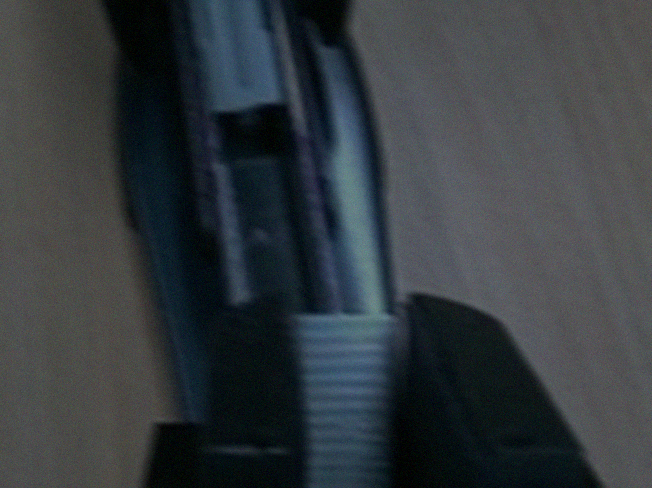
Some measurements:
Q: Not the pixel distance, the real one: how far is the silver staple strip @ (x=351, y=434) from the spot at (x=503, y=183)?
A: About 11.1 centimetres, straight-line.
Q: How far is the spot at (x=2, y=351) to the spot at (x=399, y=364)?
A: Approximately 10.7 centimetres.
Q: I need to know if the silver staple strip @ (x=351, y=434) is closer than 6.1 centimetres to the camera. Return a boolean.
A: False
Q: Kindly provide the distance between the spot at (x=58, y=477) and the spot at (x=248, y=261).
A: 6.0 centimetres
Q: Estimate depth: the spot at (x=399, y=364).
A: Maybe 10.8 centimetres.
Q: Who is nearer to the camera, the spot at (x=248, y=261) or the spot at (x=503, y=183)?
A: Should be the spot at (x=248, y=261).
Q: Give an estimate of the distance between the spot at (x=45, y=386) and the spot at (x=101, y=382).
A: The distance is about 1.1 centimetres.
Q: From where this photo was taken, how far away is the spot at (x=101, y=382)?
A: 18.3 centimetres or so.
